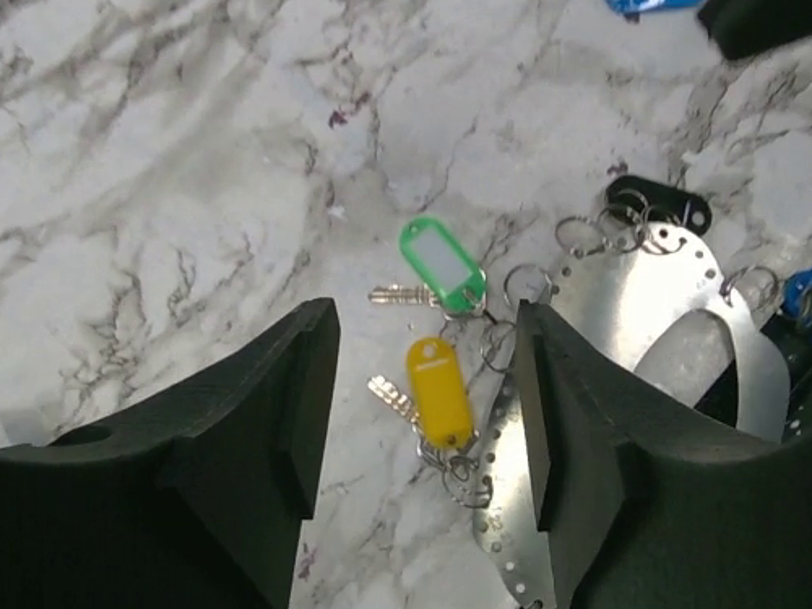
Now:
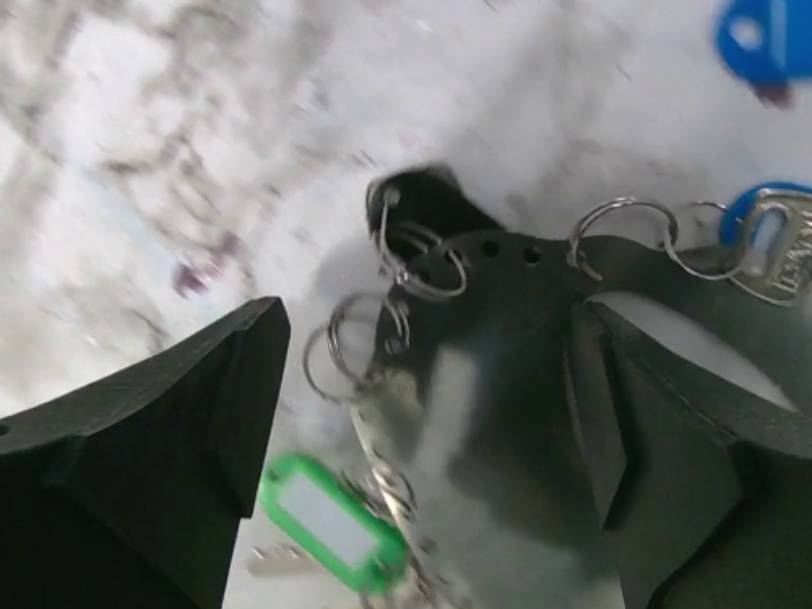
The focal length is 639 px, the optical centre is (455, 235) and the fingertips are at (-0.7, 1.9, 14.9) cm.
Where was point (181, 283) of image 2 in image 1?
[331, 121]
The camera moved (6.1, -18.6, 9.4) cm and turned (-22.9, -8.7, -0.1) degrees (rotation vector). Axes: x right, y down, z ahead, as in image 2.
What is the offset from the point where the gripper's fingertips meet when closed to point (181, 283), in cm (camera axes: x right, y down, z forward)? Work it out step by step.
Same point in image 1: (331, 121)
Lens distortion: small
Without the rotation = (331, 121) rotated by (22.9, 8.7, 0.1) degrees = (419, -175)
Disparity in y = -175 − 283 = -458 px
Pixels from centre = -175 − 235 = -410 px
Depth = (focal length × move down − pixels from centre × move ahead) ÷ disparity = (639 × (-18.6) − (-410) × 9.4) ÷ (-458) = (-11885.4 − (-3854)) ÷ (-458) = -8031.4 ÷ (-458) = 17.5 cm
Right of the camera = (x − centre x) × depth ÷ focal length = (181 − 455) × 17.5 ÷ 639 = -7.5 cm
Down from the camera = (y − centre y) × depth ÷ focal length = (283 − 235) × 17.5 ÷ 639 = 1.3 cm
Offset = (right, down, depth) − fingertips = (-7.5, 1.3, 17.5) − (-0.7, 1.9, 14.9) = (-6.8, -0.6, 2.6) cm
Would closing now pinch that exact spot? no
